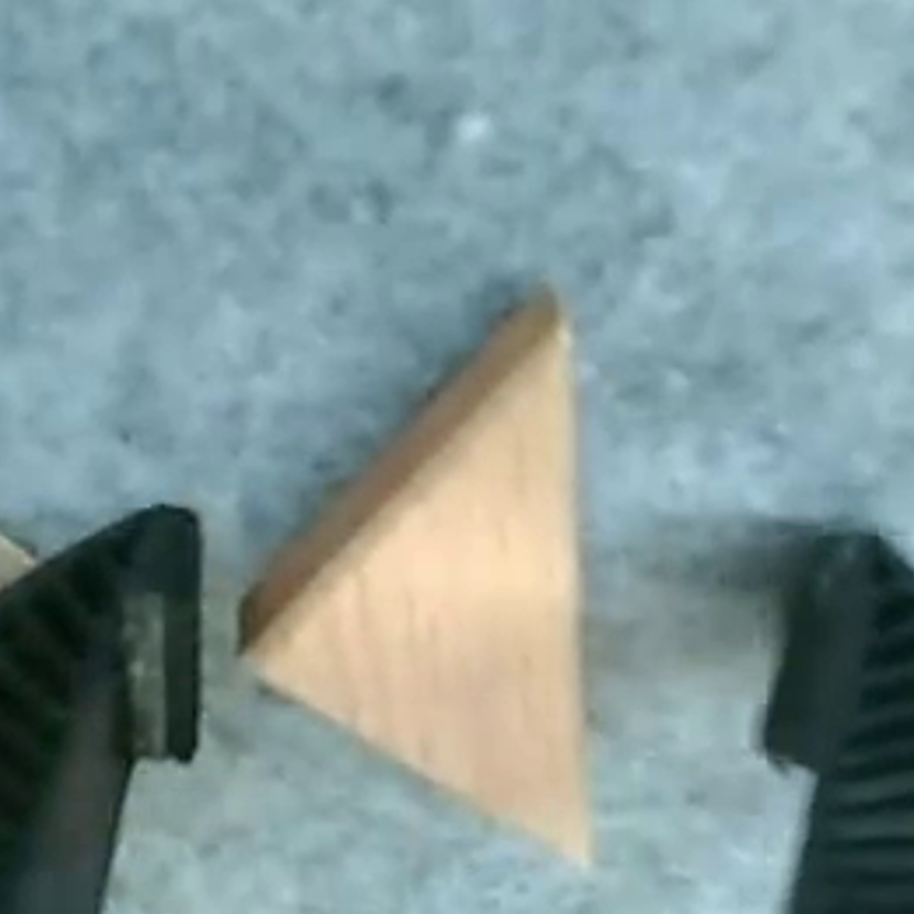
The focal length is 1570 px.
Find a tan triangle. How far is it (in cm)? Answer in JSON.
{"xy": [414, 621], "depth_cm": 11.2}
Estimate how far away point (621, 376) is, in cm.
11.4
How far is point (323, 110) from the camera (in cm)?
10.6
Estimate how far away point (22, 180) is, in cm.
10.9
